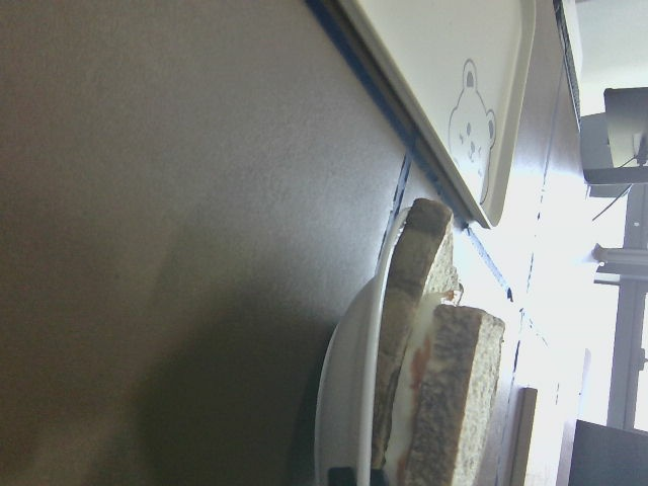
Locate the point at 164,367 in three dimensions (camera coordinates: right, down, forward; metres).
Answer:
(-0.053, 0.040, 0.156)

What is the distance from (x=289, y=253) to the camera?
205 mm

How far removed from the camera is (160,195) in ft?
0.493

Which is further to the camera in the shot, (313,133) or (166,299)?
(313,133)

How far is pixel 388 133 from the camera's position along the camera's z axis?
27.2cm

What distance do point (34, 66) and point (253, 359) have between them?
0.411ft

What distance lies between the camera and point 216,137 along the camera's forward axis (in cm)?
16.7

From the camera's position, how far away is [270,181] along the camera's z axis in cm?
19.2

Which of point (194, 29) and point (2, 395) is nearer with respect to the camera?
point (2, 395)

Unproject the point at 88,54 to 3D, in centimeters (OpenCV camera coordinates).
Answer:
(-6.5, -5.3, 12.9)

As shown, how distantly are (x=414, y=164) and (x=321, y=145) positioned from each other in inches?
4.09

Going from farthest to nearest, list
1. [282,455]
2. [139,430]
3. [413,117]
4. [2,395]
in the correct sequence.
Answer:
[413,117] → [282,455] → [139,430] → [2,395]

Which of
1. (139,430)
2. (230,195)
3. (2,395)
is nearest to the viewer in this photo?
(2,395)

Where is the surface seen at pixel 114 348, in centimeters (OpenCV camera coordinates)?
(-6.3, 3.1, 14.1)

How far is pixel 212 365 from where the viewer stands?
17.3 centimetres

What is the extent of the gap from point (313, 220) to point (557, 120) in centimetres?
62.1

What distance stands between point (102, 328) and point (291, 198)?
9.5 centimetres

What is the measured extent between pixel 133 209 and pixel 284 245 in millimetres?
73

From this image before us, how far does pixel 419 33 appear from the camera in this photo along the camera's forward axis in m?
0.293

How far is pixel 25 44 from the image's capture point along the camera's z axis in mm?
116

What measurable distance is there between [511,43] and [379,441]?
0.438 metres

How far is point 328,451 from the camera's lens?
0.161m
